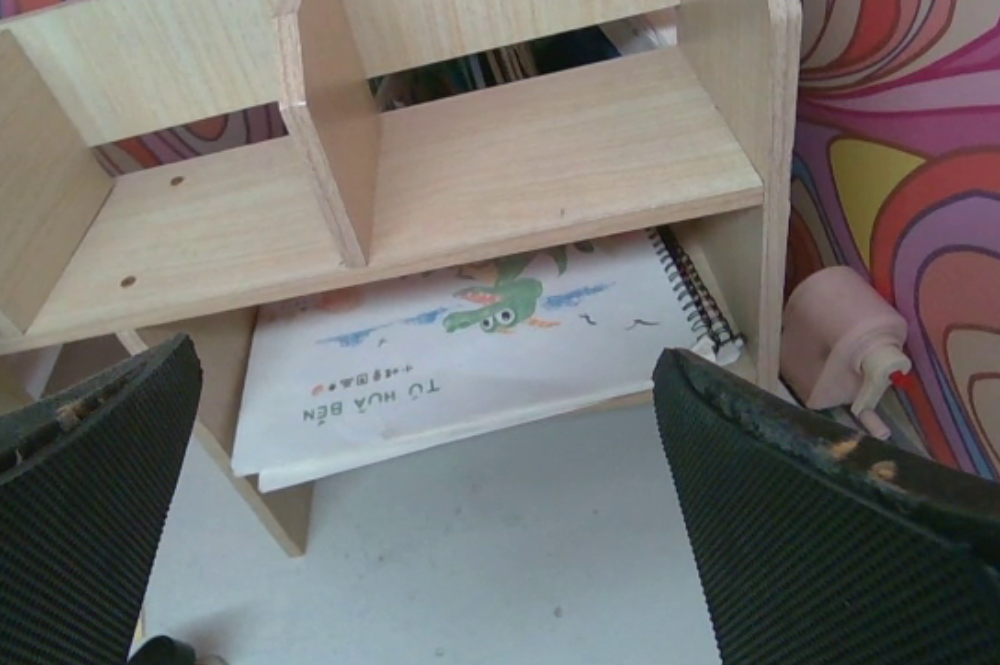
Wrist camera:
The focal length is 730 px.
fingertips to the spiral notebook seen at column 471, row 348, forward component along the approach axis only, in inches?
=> Around 6.5 inches forward.
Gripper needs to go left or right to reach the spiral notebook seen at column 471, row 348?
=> That's right.
